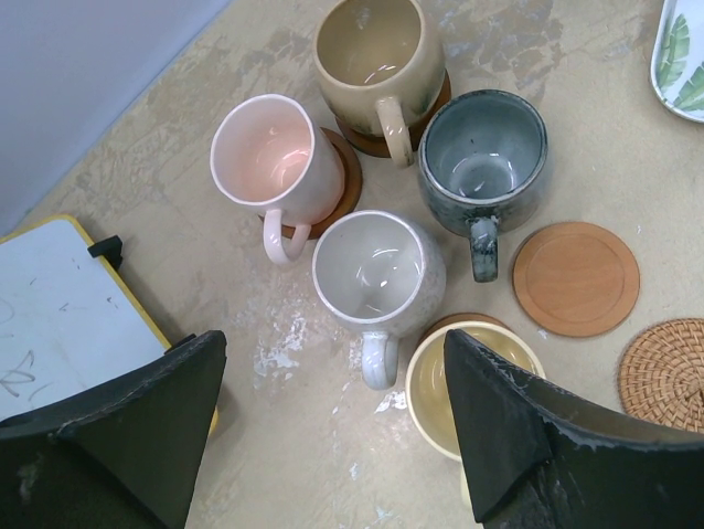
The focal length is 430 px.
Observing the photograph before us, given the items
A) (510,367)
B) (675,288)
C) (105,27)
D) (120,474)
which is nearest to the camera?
(120,474)

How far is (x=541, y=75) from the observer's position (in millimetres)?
366

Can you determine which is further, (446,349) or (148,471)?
(446,349)

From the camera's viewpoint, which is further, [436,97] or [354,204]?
[354,204]

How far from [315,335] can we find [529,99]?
0.909 ft

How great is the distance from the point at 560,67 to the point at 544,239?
152 mm

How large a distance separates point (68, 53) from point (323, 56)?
0.31 meters

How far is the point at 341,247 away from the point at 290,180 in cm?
11.8

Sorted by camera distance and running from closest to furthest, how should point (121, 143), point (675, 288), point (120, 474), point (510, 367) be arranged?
point (120, 474)
point (510, 367)
point (675, 288)
point (121, 143)

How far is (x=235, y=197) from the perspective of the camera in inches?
12.78

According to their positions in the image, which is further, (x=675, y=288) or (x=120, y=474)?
(x=675, y=288)

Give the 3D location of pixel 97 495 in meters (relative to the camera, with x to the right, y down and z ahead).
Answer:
(-0.044, 0.040, 0.074)

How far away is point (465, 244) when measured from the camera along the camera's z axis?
360 mm

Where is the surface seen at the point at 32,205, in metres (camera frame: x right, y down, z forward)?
(-0.399, -0.073, 0.535)

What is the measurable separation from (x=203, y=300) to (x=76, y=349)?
117 millimetres

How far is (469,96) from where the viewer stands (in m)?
0.28

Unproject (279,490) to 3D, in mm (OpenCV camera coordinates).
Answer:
(-63, 198, 373)

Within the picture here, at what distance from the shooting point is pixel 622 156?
336 mm

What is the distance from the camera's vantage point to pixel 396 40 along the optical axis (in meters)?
0.35

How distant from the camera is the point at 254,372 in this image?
39.8 cm

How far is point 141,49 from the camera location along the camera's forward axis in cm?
48.7

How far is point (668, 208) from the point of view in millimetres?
321

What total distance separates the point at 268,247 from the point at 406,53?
0.20 metres
